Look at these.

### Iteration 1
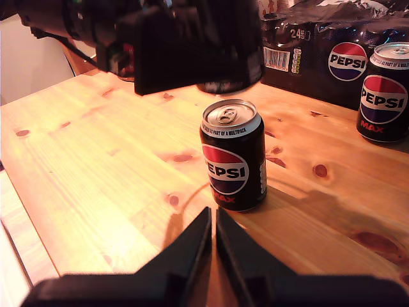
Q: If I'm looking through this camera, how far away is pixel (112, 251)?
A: That's 312 mm.
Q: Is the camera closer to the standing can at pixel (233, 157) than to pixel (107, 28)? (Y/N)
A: N
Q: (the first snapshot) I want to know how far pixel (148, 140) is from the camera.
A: 478 mm.
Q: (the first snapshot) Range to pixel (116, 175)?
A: Somewhere near 419 mm.

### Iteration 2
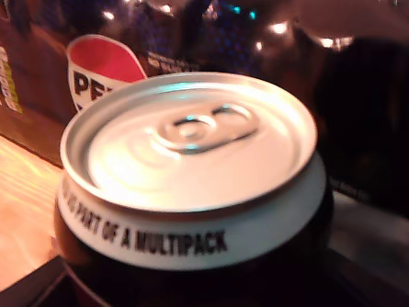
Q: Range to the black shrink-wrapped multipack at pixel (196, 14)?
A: 141 mm or so.
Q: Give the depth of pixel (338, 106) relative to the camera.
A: 120 mm or so.
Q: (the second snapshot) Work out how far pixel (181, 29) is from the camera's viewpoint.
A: Approximately 144 mm.
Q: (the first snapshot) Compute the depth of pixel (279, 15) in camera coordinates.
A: Estimated at 519 mm.
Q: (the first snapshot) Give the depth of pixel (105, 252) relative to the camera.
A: 313 mm from the camera.
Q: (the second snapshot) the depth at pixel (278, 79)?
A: The depth is 128 mm.
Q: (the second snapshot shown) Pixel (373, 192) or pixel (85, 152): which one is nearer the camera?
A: Should be pixel (85, 152).
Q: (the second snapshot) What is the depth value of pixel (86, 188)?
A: Looks like 73 mm.
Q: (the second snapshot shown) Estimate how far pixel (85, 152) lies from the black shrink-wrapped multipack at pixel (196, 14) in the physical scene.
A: Approximately 76 mm.
